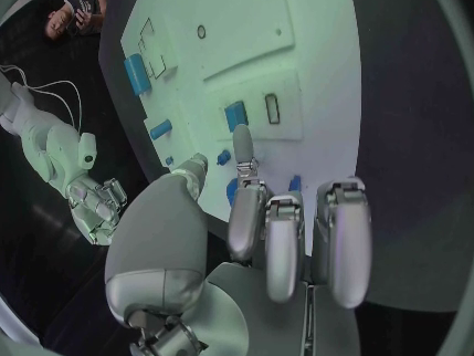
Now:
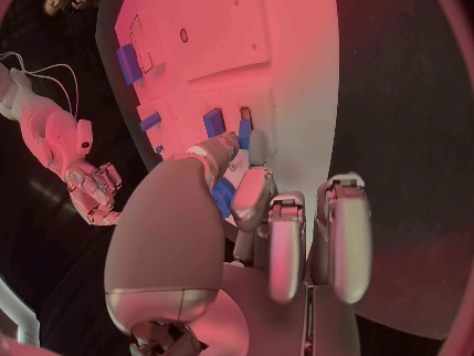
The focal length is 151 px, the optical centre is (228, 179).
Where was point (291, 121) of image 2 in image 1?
[317, 103]
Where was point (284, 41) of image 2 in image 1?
[306, 25]
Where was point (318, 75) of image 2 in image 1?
[341, 54]
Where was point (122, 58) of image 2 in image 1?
[129, 67]
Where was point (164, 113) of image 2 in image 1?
[175, 119]
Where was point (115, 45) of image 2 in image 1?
[121, 58]
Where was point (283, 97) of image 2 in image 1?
[308, 80]
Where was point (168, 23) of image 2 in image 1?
[182, 23]
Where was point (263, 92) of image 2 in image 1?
[288, 76]
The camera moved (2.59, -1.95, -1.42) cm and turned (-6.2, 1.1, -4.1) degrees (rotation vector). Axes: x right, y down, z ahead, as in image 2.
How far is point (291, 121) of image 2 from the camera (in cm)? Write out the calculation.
Match in image 1: (317, 103)
Lens distortion: too large to triangulate
Depth ≈ 12.4 cm
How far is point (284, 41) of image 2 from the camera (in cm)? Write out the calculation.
Match in image 1: (306, 25)
Lens distortion: too large to triangulate
Depth ≈ 9.1 cm
